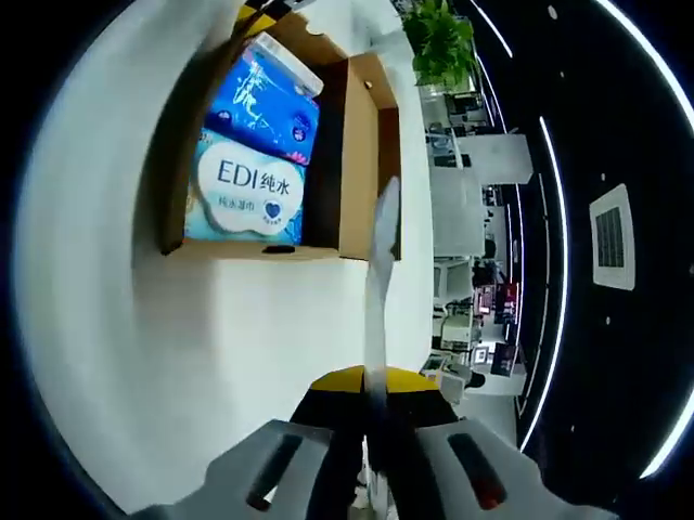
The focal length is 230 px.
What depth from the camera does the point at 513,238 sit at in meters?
4.50

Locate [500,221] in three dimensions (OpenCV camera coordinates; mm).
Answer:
(3234, -1021, 4573)

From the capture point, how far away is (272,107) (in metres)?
0.18

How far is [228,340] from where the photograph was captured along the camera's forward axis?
0.20 meters

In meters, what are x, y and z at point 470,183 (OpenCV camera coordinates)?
(0.545, -0.411, 1.008)

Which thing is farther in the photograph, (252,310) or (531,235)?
(531,235)

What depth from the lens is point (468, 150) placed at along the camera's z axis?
14.463 ft

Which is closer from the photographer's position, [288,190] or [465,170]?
[288,190]

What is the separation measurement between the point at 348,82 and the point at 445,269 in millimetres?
2434

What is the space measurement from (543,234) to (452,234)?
457.6cm

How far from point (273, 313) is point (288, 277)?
51 mm

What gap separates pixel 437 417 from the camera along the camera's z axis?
0.06m

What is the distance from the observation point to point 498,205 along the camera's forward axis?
179.66 inches

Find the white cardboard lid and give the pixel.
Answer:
(376, 315)

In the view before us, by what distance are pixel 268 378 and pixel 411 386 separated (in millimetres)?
234

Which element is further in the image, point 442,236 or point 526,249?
point 526,249

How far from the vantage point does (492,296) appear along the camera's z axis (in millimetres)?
2985

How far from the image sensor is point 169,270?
0.15 metres
